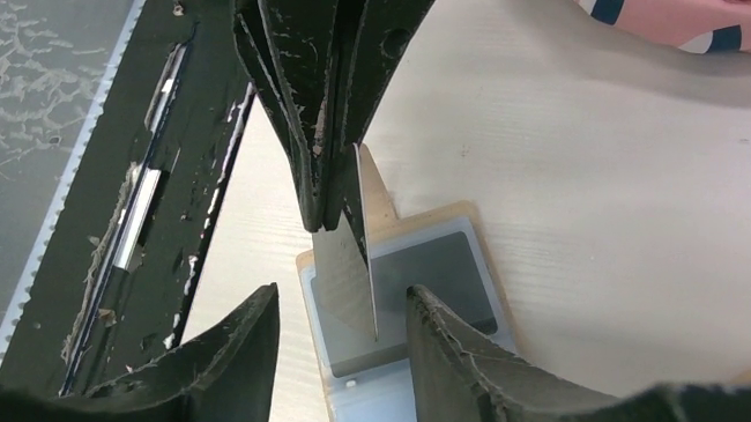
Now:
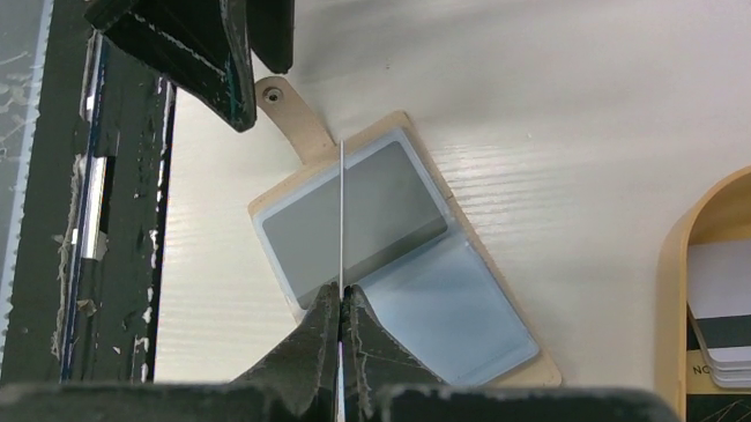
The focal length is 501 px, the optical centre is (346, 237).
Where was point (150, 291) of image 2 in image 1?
[177, 318]
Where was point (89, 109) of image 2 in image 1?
[155, 119]
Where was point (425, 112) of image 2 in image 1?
[493, 210]
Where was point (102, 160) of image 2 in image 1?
[156, 172]
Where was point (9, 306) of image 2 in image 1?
[27, 297]
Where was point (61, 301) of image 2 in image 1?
[83, 305]
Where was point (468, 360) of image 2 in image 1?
out of view
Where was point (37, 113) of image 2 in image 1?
[100, 111]
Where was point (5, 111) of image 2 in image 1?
[68, 100]
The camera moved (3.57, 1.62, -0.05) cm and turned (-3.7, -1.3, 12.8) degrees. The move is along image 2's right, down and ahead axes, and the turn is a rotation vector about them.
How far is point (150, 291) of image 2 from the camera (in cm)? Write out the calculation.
Same point in image 1: (177, 318)
Lens distortion: small
Without the rotation = (177, 318) rotated by (3.7, 1.3, -12.8) degrees = (209, 318)
Parallax in x = 209 - 150 = 59 px
Pixels from centre = 209 - 346 = -137 px
Depth = (focal length * move right - pixels from centre * move ahead) / parallax = (501 * 3.57 - (-137) * (-0.05)) / 59 = (1788.57 - 6.85) / 59 = 1781.72 / 59 = 30.2 cm
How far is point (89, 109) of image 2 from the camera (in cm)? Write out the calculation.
Same point in image 1: (155, 119)
Lens distortion: small
Without the rotation = (155, 119) rotated by (3.7, 1.3, -12.8) degrees = (140, 130)
Parallax in x = 140 - 89 = 51 px
Pixels from centre = 140 - 346 = -206 px
Depth = (focal length * move right - pixels from centre * move ahead) / parallax = (501 * 3.57 - (-206) * (-0.05)) / 51 = (1788.57 - 10.3) / 51 = 1778.27 / 51 = 34.9 cm
